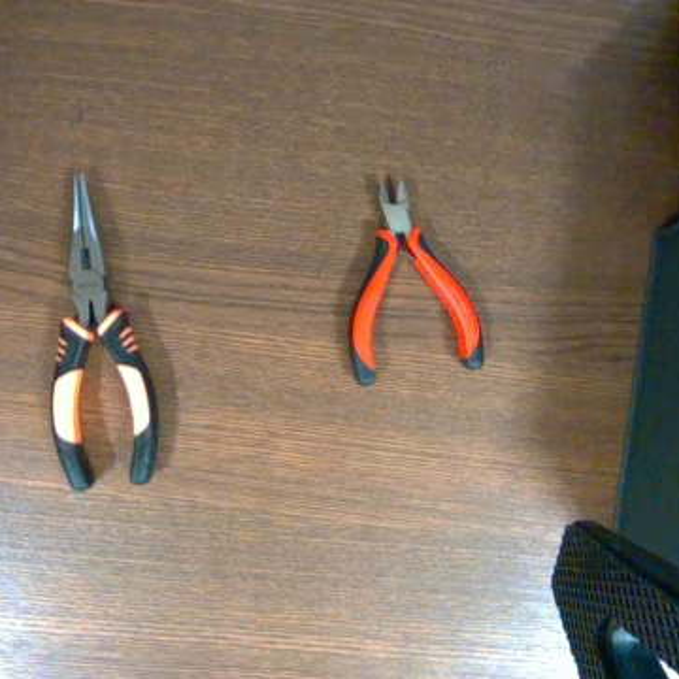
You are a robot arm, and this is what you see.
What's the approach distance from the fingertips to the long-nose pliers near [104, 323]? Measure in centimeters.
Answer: 21.7
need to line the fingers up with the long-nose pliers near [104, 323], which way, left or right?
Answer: left
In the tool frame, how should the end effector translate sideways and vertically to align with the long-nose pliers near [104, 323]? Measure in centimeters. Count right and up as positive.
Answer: (-8.5, -5.9)
